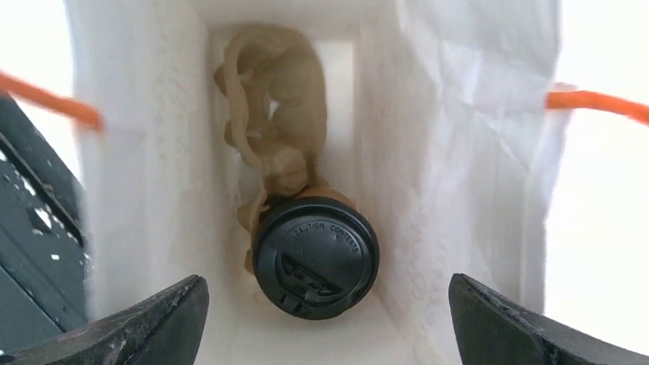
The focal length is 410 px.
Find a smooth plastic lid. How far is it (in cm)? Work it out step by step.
Position in the image: (315, 245)
Endpoints: (254, 258), (378, 258)
Size in pixels = 378 - 254 = 124 px
Physical size: about 8.3 cm
Distance from the camera = focal length * physical size / size in pixels = 410 * 8.3 / 124 = 27.4 cm
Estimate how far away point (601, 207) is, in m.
0.44
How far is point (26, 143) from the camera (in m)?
0.33
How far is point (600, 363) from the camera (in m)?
0.07
